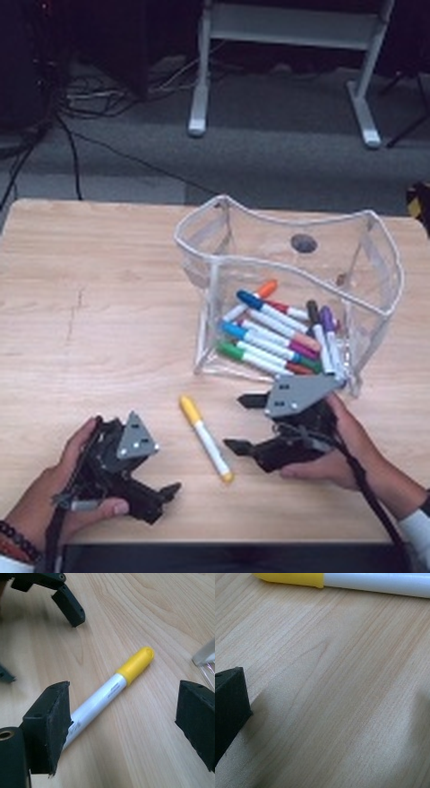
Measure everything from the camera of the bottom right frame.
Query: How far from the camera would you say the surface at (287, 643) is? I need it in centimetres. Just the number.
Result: 11.0
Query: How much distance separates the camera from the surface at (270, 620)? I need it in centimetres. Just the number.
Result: 11.6
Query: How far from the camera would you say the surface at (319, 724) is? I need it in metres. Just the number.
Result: 0.092
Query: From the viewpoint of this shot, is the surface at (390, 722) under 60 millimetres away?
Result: no
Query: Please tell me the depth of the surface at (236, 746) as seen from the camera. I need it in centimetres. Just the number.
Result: 9.0
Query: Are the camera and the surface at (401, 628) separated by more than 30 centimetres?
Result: no
